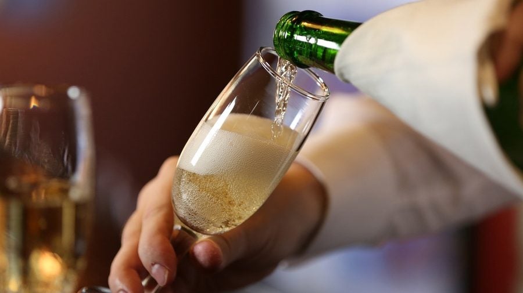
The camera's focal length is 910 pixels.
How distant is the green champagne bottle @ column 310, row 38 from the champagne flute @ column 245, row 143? 7.7 centimeters.
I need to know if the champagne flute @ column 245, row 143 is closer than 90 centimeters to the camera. Yes.
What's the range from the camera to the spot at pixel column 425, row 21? 49.1 centimeters.
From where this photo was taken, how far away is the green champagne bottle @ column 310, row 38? 57.0 centimeters.
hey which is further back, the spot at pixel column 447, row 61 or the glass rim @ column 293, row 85 The glass rim @ column 293, row 85.
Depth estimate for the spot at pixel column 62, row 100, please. 68.2 centimeters.
